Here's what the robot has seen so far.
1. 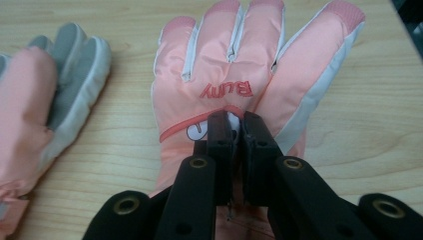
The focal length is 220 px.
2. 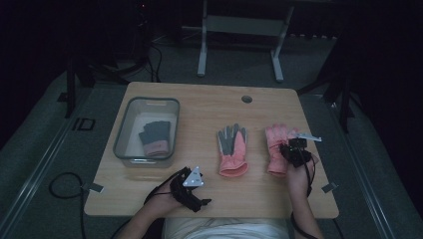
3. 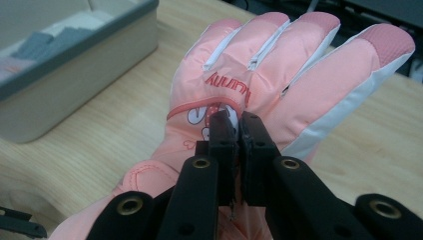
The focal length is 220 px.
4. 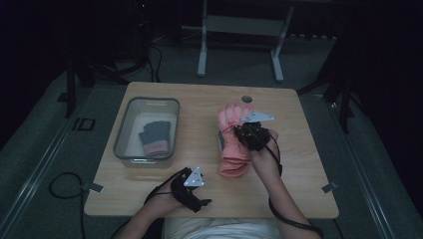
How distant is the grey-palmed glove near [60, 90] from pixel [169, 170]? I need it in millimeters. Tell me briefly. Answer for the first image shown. 121 millimeters
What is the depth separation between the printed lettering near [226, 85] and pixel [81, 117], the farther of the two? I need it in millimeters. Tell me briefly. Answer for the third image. 150 millimeters more distance.
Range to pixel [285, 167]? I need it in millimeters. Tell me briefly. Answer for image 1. Depth: 69 millimeters.
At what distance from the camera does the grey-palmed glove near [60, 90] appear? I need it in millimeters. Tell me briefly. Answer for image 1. Estimated at 170 millimeters.
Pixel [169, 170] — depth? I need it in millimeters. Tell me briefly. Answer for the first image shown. 117 millimeters or so.
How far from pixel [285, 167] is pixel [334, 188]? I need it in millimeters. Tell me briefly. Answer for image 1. Roughly 102 millimeters in a straight line.
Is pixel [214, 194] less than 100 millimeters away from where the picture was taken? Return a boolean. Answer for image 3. True
